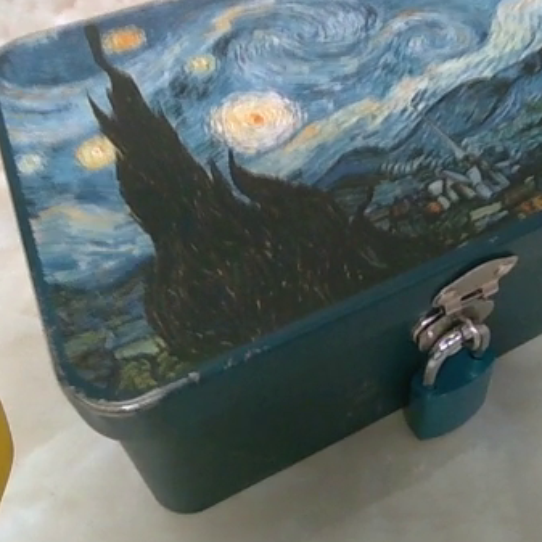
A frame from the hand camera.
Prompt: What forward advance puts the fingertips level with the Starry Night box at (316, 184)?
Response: 6.6 centimetres.

